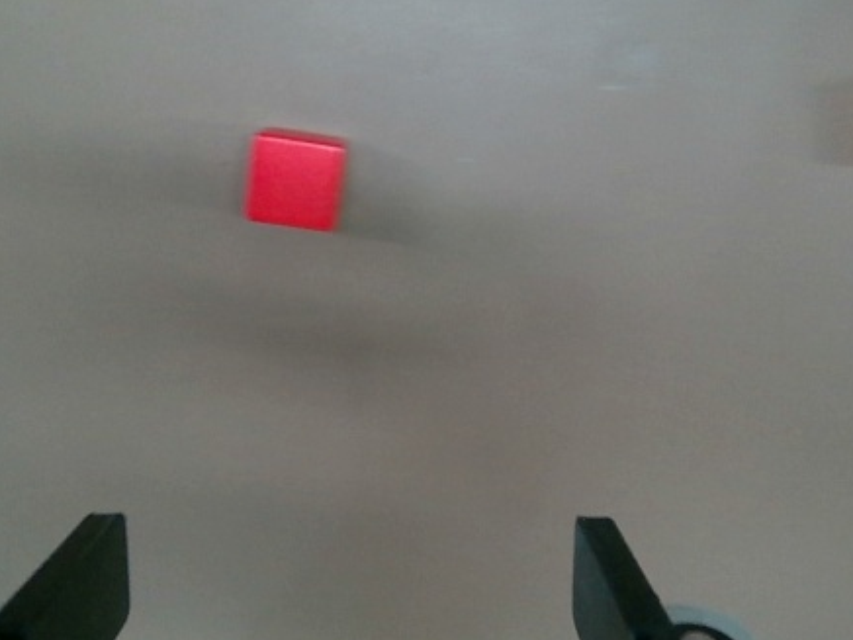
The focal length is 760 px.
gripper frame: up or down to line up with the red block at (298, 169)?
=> up
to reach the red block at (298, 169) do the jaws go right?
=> No.
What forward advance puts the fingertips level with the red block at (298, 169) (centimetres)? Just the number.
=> 26.7
